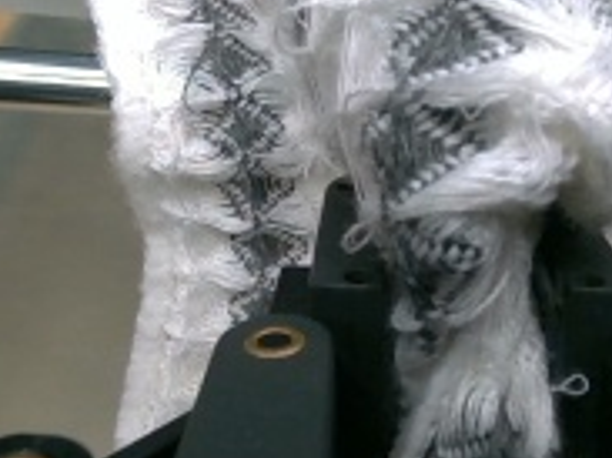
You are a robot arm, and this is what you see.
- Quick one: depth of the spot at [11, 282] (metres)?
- 0.335 m
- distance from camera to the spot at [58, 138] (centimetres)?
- 41.4 cm
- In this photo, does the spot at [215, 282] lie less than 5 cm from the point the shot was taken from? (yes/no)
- No
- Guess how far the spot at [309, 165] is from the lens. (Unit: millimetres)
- 103 mm
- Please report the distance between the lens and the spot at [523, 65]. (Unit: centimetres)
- 7.4 cm
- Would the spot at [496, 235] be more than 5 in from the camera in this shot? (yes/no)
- No
